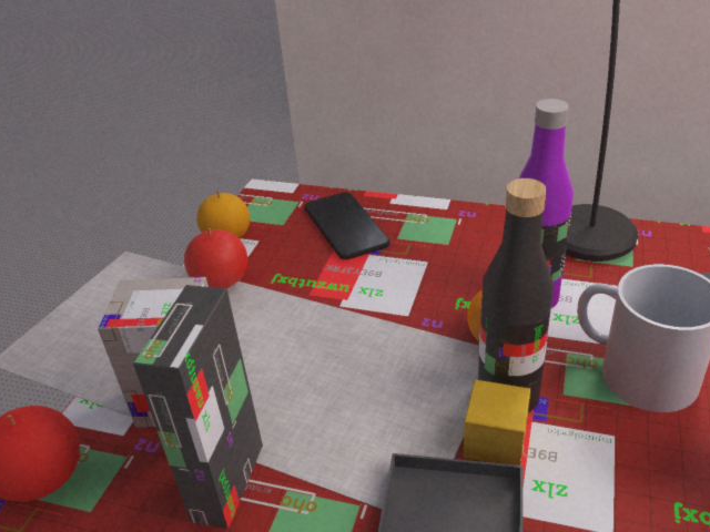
Looking at the block at <496, 422> and the phone at <346, 225>, the one further back is the phone.
The distance between the lens and the bottle at <517, 296> is 22.7 inches.
From the viewpoint of this photo, the box at <202, 402> is 20.5 inches away.
The point at <465, 464> lies at roughly 23.8 inches from the camera.
Along the camera's viewing axis, the point at <331, 55> is 43.6 inches out.
Relative to the camera, the point at <214, 507> sits at a depth of 22.6 inches.
Along the camera's viewing axis, the point at <666, 311> is 27.1 inches out.
The point at <546, 220> appears at a camera distance of 27.7 inches.
